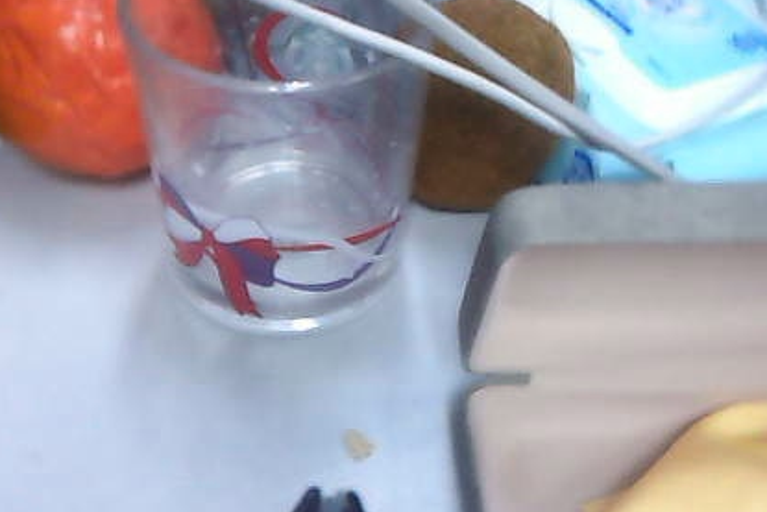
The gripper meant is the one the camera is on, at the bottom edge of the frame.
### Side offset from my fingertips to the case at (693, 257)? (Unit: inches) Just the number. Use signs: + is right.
2.7

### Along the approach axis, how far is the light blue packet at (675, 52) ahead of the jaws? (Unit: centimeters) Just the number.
21.4

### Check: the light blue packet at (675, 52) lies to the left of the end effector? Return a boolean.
False

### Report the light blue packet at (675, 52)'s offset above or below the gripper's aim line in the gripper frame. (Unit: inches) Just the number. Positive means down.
1.2

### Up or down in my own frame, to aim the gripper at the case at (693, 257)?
down

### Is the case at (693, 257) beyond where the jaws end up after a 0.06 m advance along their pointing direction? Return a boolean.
True

